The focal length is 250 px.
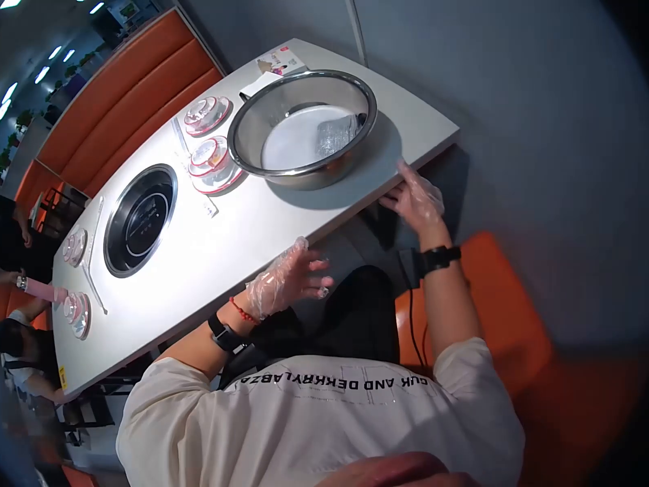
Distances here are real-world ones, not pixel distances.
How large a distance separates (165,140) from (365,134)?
708mm

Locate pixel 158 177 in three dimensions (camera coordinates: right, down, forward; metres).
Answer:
(-0.553, -0.219, 0.681)

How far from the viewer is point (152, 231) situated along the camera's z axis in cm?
61.7

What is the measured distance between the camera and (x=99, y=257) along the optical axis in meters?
0.575

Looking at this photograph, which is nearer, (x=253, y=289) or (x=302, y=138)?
(x=253, y=289)

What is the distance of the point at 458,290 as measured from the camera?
0.379 m

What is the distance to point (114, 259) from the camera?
0.629 metres

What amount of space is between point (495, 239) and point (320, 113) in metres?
0.541

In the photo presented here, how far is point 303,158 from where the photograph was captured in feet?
1.518

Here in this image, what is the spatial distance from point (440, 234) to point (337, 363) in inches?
10.21

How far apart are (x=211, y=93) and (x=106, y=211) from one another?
589mm

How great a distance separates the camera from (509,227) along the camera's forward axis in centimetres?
52.7

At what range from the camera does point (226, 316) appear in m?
0.361

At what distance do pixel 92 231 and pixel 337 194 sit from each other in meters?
0.921

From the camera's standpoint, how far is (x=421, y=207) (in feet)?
1.321

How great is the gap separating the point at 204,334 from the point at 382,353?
0.362 metres

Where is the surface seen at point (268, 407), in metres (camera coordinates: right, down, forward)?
(-0.047, 0.152, 0.189)

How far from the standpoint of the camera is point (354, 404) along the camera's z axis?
221mm

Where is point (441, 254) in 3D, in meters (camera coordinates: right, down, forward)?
(0.197, 0.020, 0.388)
